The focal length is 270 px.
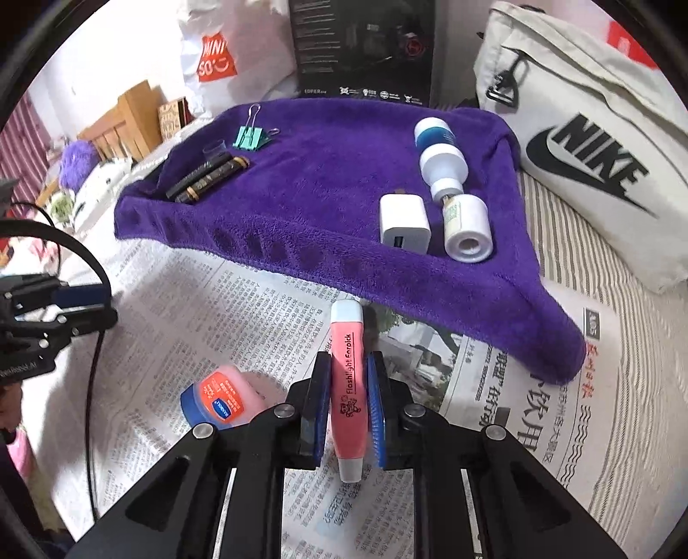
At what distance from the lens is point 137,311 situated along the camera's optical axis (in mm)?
150

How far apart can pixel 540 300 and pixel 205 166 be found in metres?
0.29

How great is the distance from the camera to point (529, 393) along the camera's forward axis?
4.23 inches

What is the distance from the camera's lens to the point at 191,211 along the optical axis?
145mm

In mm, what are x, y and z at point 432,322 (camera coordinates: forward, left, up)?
(133, -43, -16)

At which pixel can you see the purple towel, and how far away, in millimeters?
(336,171), 206 millimeters

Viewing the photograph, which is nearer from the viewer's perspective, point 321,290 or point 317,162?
point 321,290

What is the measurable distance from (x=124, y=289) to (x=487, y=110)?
1.250ft

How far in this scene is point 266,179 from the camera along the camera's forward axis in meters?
0.21

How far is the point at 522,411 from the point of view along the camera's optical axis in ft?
0.34

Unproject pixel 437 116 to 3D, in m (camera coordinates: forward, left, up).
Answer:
(0.212, -0.087, 0.176)

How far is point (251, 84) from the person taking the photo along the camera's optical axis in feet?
0.97

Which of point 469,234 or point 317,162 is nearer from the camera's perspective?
point 469,234

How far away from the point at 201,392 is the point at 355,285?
93 mm

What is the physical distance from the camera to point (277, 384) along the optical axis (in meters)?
0.12

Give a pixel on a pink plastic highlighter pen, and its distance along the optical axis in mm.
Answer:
(347, 382), 113 mm

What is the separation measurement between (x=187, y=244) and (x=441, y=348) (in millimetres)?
191

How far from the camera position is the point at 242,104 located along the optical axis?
0.883 ft

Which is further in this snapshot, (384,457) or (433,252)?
(433,252)
